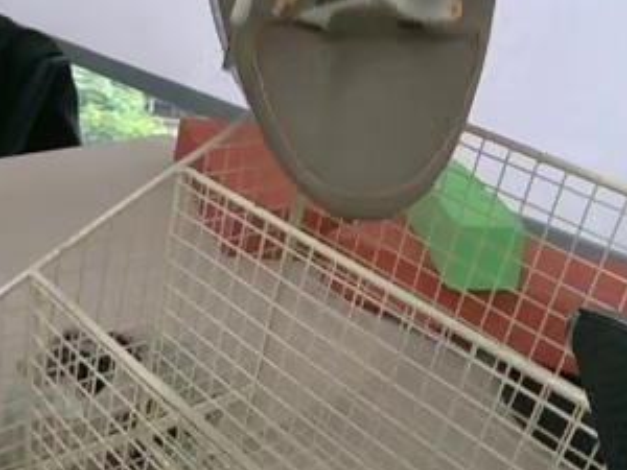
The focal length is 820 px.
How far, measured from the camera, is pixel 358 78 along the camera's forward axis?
24.5cm

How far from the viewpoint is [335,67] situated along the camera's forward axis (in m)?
0.24

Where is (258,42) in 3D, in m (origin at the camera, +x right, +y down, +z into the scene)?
(-0.017, -0.057, 0.246)

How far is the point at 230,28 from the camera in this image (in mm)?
249

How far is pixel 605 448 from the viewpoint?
0.318ft

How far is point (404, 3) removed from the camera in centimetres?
22.6

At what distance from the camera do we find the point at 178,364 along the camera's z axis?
0.46 meters

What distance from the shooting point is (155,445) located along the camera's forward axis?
375 millimetres

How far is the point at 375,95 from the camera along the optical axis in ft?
0.80

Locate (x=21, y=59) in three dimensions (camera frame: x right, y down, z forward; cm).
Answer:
(-31.8, -19.2, 86.9)

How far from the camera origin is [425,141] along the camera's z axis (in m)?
0.25
